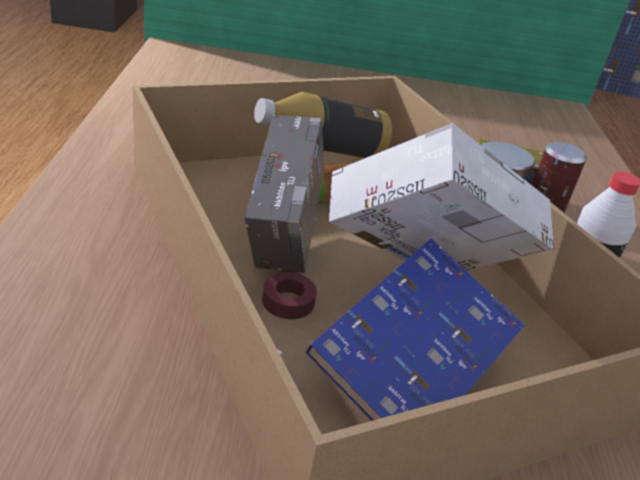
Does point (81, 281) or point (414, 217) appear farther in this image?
point (81, 281)

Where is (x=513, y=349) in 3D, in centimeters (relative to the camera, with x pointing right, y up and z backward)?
(21.2, -12.0, -74.1)

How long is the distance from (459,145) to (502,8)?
802 millimetres

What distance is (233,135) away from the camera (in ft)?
3.23

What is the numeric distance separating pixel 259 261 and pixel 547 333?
340mm

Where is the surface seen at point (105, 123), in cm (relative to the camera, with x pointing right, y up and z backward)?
(-33.1, 18.0, -104.5)

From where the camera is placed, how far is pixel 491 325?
26.59 inches

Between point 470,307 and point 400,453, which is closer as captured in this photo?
point 400,453

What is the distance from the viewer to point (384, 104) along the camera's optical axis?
3.488 feet

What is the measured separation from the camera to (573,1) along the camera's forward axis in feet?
4.26

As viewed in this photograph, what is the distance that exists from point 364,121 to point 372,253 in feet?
0.56

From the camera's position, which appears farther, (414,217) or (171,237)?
(171,237)

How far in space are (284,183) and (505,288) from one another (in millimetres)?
305

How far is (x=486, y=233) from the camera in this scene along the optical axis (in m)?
0.71

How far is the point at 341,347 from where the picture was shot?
617 mm

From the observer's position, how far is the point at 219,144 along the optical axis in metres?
0.98

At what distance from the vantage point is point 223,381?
0.65 metres

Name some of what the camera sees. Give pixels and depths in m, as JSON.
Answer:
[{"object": "box", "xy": [442, 201], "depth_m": 0.646}, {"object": "bottle", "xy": [337, 122], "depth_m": 0.852}]
